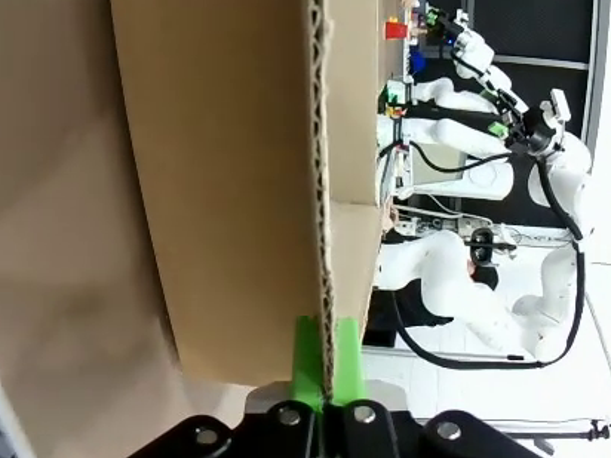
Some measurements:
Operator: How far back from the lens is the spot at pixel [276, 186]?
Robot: About 19.1 centimeters
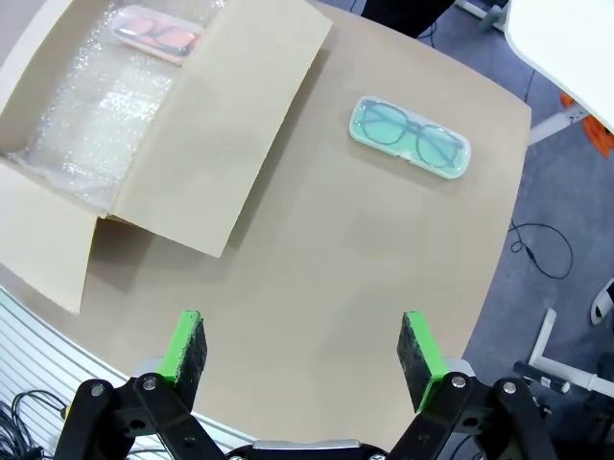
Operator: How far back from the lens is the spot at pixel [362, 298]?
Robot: About 41.1 centimeters
